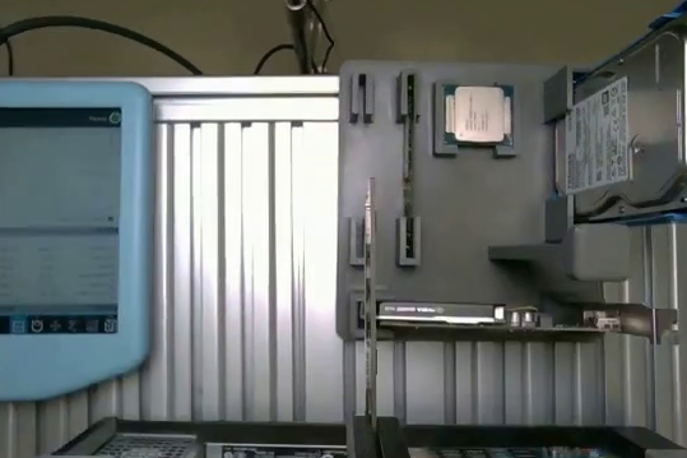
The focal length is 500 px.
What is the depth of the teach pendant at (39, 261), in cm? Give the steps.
Actual size ≈ 22.6 cm
Edge pixels: (39, 81), (39, 398)
Apparent size = 398 - 81 = 317 px
Depth = focal length * actual size / apparent size = 500 * 22.6 / 317 = 35.6 cm
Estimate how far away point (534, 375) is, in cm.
39.4
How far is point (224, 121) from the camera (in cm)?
39.8
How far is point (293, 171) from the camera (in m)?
0.396
